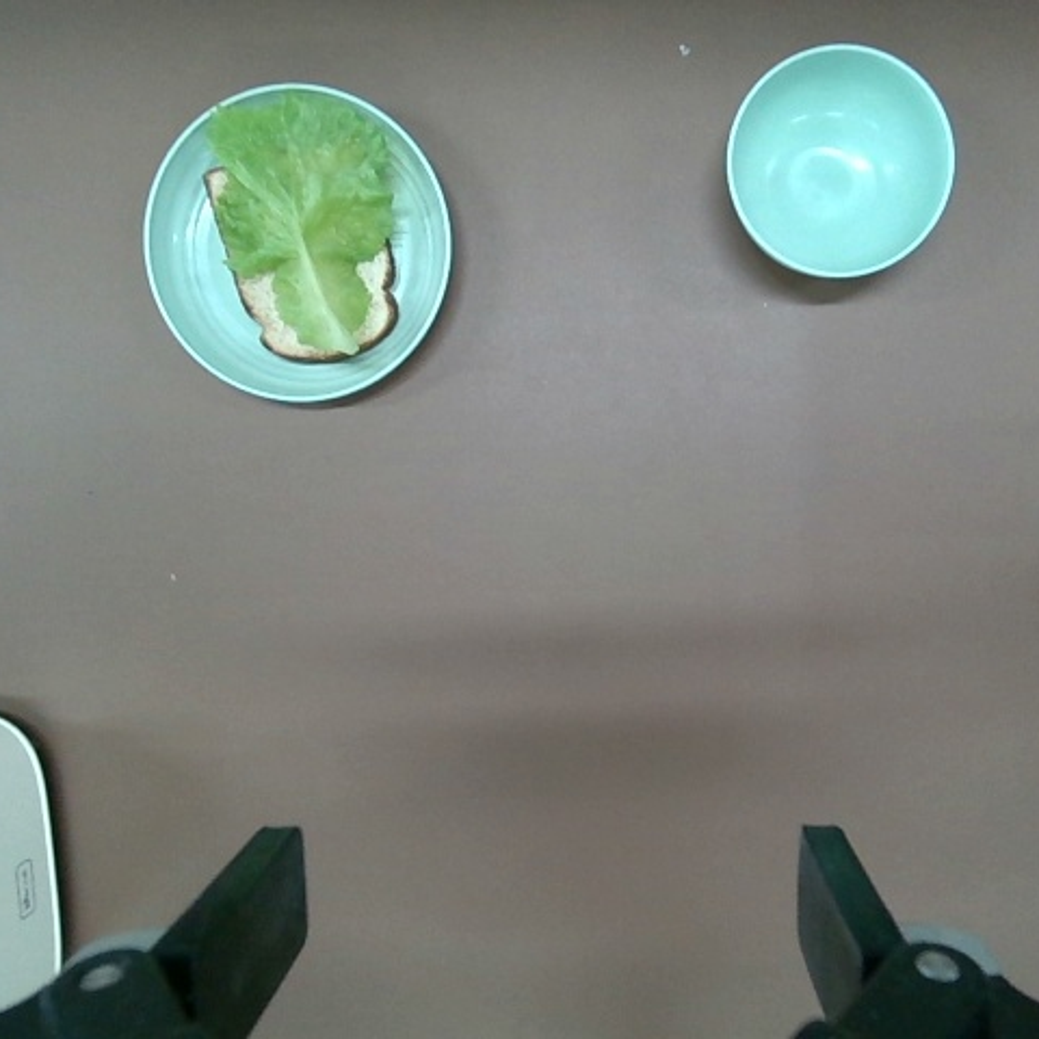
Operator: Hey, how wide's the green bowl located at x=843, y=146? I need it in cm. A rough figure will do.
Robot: 14cm
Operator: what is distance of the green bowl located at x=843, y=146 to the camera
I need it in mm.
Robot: 533mm
